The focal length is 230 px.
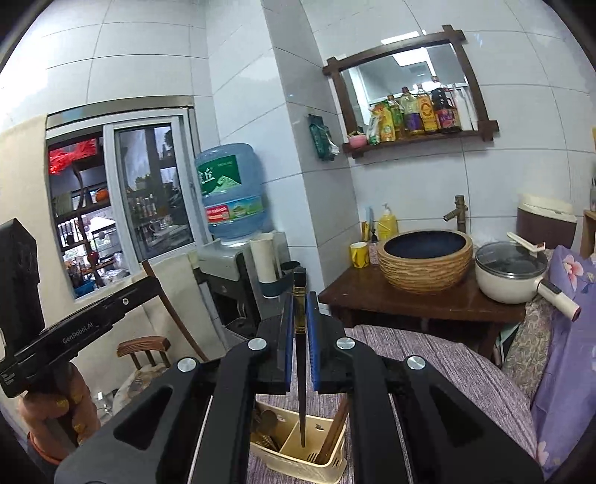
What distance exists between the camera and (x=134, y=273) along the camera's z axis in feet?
2.627

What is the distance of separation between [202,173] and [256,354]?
2.927ft

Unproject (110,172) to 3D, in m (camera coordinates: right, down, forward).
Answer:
(-0.803, -0.293, 0.701)

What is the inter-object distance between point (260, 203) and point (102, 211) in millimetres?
800

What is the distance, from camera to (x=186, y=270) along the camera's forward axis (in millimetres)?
978

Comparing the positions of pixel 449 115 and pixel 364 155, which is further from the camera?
pixel 364 155

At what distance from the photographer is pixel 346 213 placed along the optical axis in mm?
1096

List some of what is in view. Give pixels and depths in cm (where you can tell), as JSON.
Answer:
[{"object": "black gold-banded chopstick", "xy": [300, 357]}, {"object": "purple-striped table", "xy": [447, 365], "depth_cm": 38.2}]

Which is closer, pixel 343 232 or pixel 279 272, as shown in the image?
pixel 279 272

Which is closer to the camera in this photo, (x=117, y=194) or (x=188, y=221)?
(x=117, y=194)

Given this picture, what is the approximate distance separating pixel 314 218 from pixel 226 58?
3.238ft

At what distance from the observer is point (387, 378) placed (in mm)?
65

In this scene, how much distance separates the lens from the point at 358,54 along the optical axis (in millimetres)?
825

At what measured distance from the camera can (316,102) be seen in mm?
927

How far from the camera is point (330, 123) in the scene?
1006mm

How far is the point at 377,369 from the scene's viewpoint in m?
0.064

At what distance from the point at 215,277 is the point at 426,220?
99.9cm

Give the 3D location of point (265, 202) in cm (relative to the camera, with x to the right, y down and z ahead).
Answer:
(-14.7, -16.9, 101.0)
